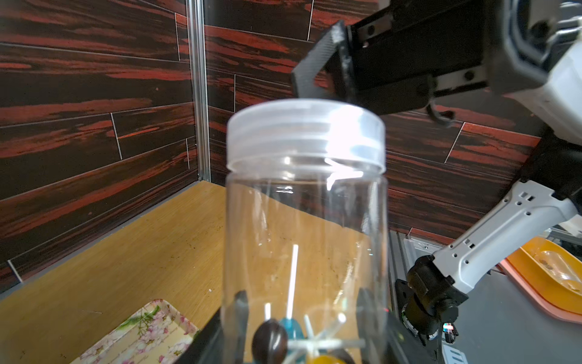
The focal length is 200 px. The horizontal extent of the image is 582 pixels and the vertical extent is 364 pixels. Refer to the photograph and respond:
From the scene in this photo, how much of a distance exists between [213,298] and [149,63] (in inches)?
21.96

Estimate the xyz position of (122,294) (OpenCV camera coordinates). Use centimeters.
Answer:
(-33.9, 19.8, 39.1)

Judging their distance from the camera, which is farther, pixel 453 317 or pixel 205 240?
pixel 205 240

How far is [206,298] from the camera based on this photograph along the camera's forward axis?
413mm

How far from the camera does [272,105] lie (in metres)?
0.06

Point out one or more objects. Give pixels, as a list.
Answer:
- frosted plastic lid (306, 132)

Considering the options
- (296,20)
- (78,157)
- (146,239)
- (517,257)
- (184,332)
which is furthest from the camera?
(517,257)

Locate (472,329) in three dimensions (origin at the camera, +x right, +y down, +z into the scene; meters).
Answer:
(0.383, 0.300, 0.447)

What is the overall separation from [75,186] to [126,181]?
0.11m

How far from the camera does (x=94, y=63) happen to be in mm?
416

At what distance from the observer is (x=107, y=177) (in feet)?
1.61

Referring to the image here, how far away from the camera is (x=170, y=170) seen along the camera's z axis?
0.67 metres

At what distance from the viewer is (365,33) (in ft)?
0.47

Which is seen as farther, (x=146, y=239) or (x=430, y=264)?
(x=146, y=239)

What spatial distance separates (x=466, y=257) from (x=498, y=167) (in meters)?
0.38

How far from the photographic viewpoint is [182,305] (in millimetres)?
393

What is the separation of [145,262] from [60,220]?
18.3cm

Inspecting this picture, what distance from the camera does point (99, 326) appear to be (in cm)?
34.4
